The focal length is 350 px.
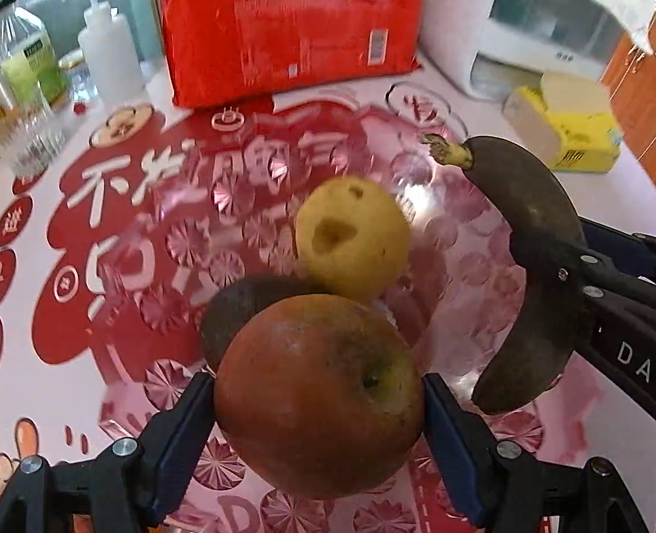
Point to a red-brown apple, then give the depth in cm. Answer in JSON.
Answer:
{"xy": [320, 393], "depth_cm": 8.2}

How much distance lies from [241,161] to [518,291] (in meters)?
0.20

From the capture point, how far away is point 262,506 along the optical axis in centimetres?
16.1

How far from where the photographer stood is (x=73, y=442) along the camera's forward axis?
16.2cm

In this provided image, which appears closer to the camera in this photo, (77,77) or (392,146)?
(392,146)

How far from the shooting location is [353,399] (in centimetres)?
8.4

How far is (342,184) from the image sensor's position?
0.623 ft

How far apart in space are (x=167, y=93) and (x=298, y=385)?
1.286ft

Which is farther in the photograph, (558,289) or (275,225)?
(275,225)

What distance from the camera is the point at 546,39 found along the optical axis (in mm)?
276

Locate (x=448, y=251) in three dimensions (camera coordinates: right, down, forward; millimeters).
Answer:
(85, -12, 237)

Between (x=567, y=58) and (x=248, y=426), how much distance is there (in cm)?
47.6

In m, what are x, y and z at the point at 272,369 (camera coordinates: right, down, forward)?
(-0.014, 0.026, 0.085)

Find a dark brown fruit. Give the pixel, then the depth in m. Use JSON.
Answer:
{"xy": [235, 308], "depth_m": 0.153}

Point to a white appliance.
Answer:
(530, 19)

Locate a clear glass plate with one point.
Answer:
(473, 268)

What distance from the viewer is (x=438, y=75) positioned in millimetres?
395

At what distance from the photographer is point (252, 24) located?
0.26 metres

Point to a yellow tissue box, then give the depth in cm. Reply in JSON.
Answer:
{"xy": [570, 132], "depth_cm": 28.7}

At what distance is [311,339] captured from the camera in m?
0.09

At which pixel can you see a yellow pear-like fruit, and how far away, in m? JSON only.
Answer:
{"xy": [352, 237], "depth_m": 0.185}

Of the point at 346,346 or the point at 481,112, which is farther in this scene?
the point at 481,112

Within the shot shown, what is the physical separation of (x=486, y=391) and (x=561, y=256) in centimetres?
6.4
